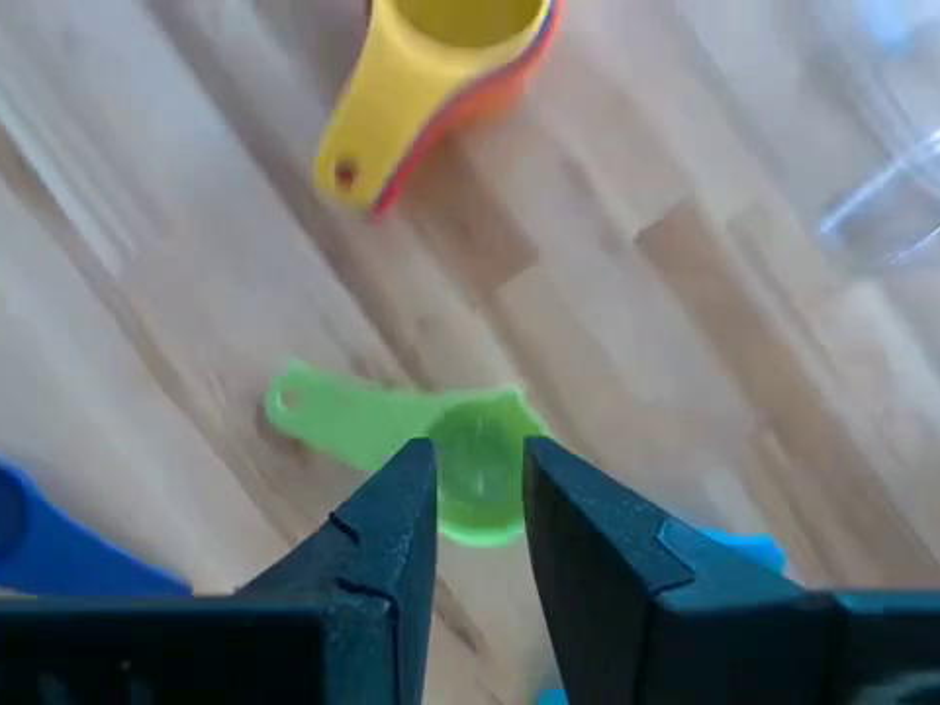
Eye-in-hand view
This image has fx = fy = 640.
[request] From the hand camera, give the yellow cup at (455,49)'s vertical offset from the gripper centerline.
[reply] Up 3.2 inches.
[request] Along the direction of approach, how far does the yellow cup at (455,49) lie ahead of the tips?
[reply] 7.3 inches.
[request] Looking at this frame, how far are the fingertips from the green cup at (355,420)?
[reply] 7.0 inches.
